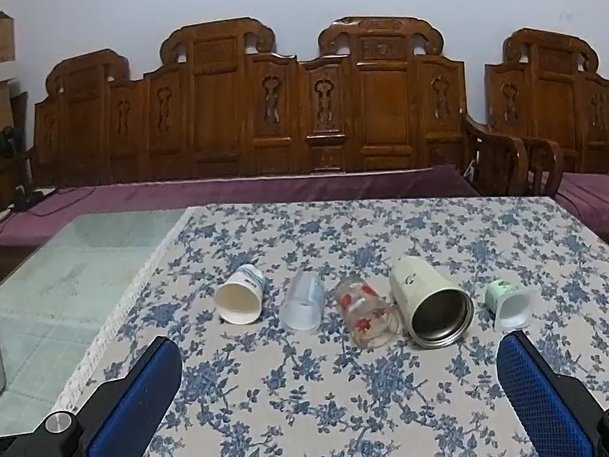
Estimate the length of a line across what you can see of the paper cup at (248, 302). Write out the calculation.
Real size ≈ 7.2 cm
Endpoints: (227, 279), (260, 316)
Size in the image = √((260 − 227)² + (316 − 279)²) = 50 px
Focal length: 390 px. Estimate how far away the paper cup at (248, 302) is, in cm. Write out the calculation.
Distance = focal length × real size / size in the image = 390 × 7.2 / 50 = 56.2 cm
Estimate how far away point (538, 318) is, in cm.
54.0
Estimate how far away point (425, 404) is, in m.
0.414
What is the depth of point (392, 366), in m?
0.476
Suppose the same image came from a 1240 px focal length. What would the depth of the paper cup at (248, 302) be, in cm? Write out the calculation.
Distance = focal length × real size / size in the image = 1240 × 7.2 / 50 = 178.6 cm
